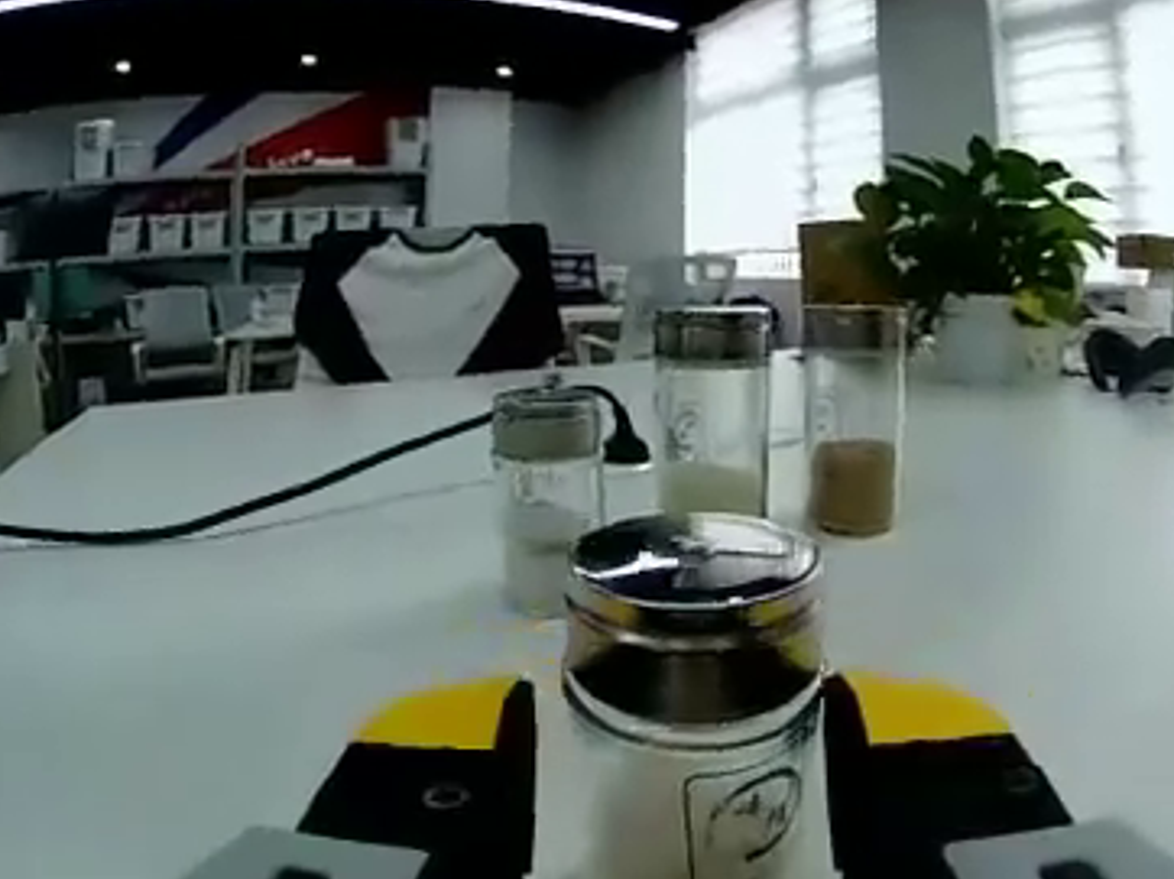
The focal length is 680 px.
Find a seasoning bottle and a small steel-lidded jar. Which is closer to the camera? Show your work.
Seasoning bottle: pixel (848, 338), depth ≈ 34.2 cm
Small steel-lidded jar: pixel (546, 426), depth ≈ 25.7 cm
Compare the depths: 25.7 < 34.2
Closer: small steel-lidded jar
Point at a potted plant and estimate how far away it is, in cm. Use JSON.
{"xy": [984, 241], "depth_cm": 89.5}
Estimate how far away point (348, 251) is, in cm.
108.8
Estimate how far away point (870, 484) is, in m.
0.355
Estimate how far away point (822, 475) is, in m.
0.362
